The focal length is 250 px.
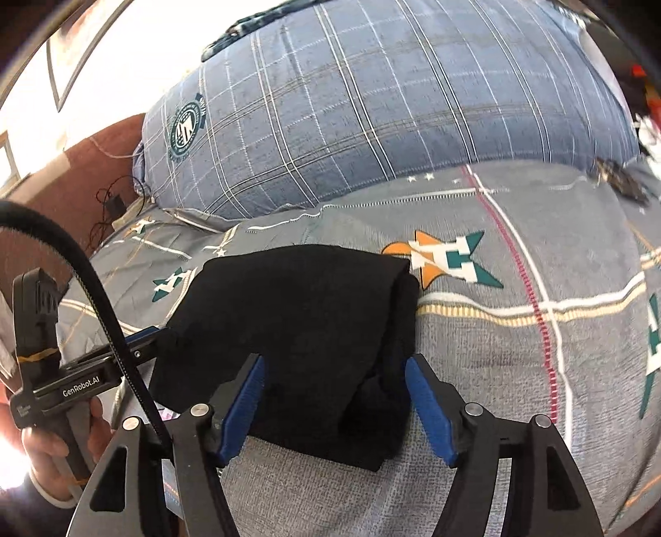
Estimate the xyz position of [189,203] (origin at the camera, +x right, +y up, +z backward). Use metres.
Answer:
(-0.344, 0.209, -0.518)

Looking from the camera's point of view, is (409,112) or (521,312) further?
(409,112)

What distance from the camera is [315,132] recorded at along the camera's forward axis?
39.5 cm

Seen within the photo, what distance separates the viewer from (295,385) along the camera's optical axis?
0.13 m

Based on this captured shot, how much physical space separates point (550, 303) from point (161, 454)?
0.21 meters

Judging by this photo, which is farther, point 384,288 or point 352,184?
point 352,184

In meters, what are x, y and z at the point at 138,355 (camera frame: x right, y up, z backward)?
(-0.174, -0.058, -0.174)

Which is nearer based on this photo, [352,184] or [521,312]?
[521,312]

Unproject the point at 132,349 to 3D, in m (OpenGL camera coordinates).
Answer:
(-0.176, -0.053, -0.168)

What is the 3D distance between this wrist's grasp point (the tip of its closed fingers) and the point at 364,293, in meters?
0.05

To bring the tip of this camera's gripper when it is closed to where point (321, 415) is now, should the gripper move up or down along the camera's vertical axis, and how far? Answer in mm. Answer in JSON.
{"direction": "down", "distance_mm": 26}

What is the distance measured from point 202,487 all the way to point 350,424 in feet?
0.28

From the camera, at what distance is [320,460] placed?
11.0 centimetres

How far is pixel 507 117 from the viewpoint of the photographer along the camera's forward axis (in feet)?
0.94

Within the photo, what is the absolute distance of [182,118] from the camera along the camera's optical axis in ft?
1.42

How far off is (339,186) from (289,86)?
0.23 metres

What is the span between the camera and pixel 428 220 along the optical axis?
0.777 feet

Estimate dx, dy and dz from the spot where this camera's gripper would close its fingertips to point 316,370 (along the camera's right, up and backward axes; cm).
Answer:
(-0.9, -0.7, -0.3)

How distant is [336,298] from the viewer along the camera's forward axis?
0.521 ft

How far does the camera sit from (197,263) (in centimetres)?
38.2

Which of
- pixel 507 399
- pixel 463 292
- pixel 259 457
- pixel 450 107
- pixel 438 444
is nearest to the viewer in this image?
pixel 438 444

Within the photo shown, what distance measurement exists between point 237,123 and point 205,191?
170mm

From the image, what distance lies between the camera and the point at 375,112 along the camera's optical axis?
355mm

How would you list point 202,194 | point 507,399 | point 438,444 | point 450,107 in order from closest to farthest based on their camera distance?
point 438,444 < point 507,399 < point 450,107 < point 202,194

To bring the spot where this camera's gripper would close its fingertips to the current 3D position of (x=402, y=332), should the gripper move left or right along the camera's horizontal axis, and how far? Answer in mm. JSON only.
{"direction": "right", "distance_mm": 40}

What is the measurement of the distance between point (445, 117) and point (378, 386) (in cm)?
43.5

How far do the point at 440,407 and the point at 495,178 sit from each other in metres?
0.32
